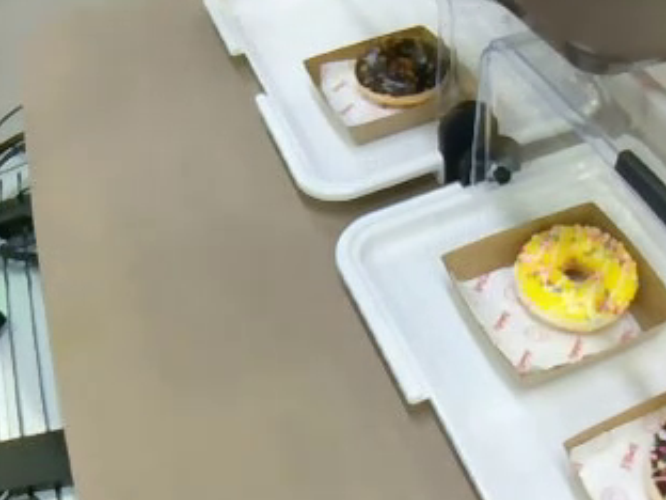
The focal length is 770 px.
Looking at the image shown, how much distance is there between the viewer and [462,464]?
516mm

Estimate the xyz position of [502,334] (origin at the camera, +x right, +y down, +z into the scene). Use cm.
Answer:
(12.8, 6.2, 57.2)

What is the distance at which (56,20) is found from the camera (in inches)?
40.66

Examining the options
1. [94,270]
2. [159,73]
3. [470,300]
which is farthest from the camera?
[159,73]

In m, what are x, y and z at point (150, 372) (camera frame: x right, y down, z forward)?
(-0.146, 0.097, 0.603)

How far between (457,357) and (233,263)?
0.217m

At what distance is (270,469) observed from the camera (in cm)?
53.2

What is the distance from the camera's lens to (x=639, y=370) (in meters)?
0.535

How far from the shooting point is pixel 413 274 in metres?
0.621

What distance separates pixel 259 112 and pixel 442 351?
14.31 inches

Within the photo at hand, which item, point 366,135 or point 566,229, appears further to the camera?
point 366,135

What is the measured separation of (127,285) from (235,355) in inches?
5.35

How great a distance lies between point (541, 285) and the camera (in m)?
0.572

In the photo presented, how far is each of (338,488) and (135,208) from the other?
0.359m

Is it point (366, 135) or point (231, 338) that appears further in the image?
point (366, 135)

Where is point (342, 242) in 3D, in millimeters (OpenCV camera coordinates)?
(8, -6, 631)

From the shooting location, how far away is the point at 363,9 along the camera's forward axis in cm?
90.5

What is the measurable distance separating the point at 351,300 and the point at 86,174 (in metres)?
0.337

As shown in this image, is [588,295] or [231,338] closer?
[588,295]

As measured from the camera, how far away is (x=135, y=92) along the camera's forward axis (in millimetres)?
872

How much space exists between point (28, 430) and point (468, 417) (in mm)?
471

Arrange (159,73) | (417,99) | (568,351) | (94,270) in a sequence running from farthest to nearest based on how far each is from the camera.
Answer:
(159,73), (417,99), (94,270), (568,351)

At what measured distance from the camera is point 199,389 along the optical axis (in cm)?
58.6
